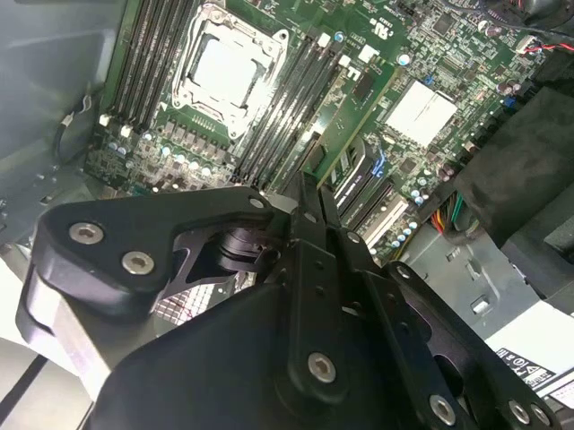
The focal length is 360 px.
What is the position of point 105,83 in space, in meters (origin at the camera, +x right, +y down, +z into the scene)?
(-0.158, -0.113, 0.309)

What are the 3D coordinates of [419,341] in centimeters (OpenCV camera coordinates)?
(3.1, 3.0, 8.2)

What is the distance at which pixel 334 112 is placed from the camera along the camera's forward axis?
1.011 ft

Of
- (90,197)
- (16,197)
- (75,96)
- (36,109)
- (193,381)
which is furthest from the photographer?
(90,197)

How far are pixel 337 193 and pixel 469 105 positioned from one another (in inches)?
5.50

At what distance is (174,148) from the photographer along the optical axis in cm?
33.7

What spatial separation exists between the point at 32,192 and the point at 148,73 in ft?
0.436

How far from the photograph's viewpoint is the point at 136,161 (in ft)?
1.144

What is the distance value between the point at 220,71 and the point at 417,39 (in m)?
0.158

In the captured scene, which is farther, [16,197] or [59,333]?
[16,197]

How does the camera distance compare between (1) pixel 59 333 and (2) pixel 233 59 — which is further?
(2) pixel 233 59

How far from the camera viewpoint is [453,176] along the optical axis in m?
0.321

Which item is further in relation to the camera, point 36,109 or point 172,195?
point 36,109

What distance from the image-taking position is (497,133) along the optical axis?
281 mm

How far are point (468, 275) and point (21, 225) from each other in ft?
1.100

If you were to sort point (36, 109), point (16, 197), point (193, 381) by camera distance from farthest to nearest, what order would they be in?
point (16, 197) → point (36, 109) → point (193, 381)

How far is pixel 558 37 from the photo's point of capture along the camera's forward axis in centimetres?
25.9

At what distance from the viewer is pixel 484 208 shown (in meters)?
0.258

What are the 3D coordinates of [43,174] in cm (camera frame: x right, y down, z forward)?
(-19.7, -3.1, 28.6)

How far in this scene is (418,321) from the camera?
107 millimetres

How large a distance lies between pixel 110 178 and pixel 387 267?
31.4 cm

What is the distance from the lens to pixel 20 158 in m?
0.246

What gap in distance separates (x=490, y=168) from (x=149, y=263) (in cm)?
27.4
